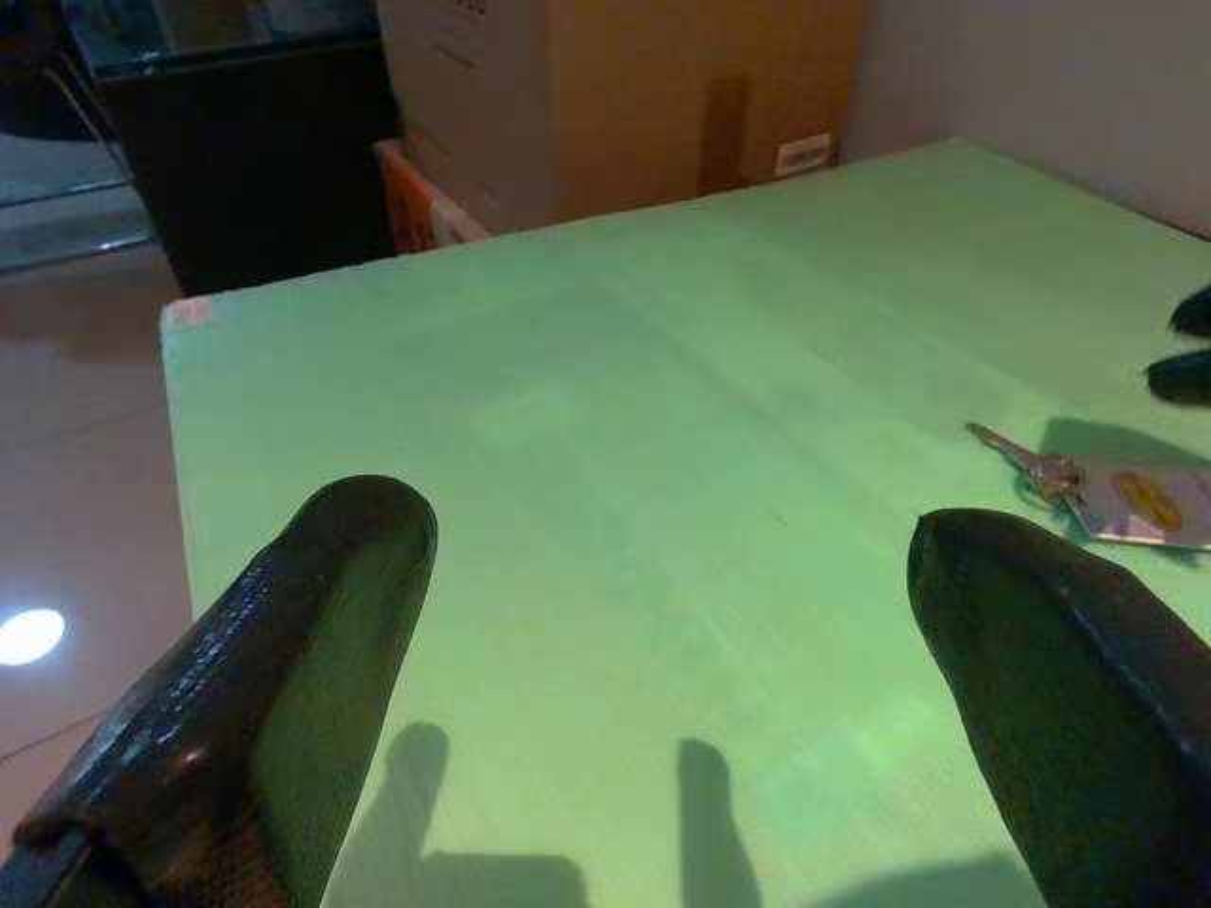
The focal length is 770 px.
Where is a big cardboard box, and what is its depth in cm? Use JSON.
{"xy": [549, 112], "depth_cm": 52.4}
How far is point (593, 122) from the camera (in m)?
0.539
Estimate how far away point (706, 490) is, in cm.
29.6
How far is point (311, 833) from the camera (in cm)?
7.0
